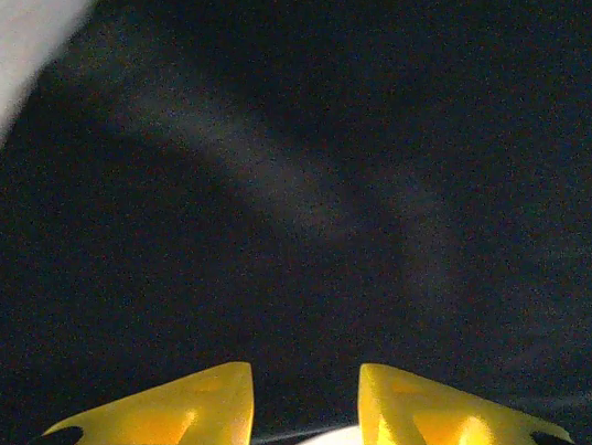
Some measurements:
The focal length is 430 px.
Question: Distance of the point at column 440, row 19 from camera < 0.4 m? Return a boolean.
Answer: true

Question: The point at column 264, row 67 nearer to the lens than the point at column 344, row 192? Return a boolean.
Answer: true

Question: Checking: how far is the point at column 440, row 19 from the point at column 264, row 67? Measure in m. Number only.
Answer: 0.072

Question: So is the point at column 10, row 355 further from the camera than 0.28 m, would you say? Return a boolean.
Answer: false

